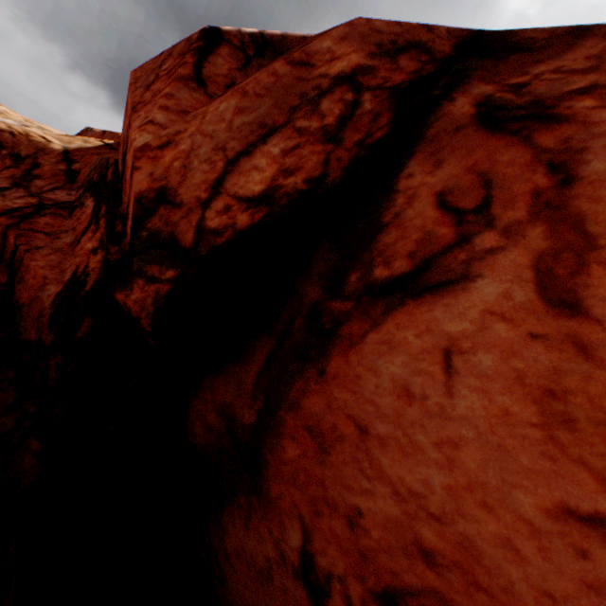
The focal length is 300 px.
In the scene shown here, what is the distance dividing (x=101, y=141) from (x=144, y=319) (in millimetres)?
6959

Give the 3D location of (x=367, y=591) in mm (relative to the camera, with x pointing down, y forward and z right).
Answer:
(3063, 3219, 689)

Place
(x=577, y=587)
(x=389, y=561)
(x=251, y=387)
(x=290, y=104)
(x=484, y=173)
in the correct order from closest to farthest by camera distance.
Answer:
(x=577, y=587) → (x=389, y=561) → (x=484, y=173) → (x=290, y=104) → (x=251, y=387)

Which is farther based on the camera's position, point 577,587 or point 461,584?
point 461,584

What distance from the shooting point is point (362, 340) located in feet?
12.9

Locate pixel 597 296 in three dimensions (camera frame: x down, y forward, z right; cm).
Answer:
(-5, 267, 259)

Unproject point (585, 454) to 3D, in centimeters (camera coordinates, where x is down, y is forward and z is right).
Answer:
(124, 249, 233)

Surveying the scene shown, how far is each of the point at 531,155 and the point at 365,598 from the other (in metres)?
5.02

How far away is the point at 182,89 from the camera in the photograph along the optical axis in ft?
16.7

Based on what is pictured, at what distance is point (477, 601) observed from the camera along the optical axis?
2.68 metres

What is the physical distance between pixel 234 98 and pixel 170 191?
1665 millimetres

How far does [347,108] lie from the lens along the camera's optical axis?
12.7 feet

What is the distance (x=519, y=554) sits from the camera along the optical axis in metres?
2.59

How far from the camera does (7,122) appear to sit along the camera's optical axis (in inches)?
315

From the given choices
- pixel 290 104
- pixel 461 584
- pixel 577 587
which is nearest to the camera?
pixel 577 587

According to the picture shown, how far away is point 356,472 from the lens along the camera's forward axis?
11.8 feet

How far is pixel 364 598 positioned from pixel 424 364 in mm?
2572

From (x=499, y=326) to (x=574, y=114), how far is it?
2.33 meters

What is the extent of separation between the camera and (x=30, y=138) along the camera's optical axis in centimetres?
763

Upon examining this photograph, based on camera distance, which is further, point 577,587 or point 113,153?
point 113,153

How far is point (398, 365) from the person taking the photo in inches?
141

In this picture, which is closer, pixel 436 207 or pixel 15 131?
pixel 436 207

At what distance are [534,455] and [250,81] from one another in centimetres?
561
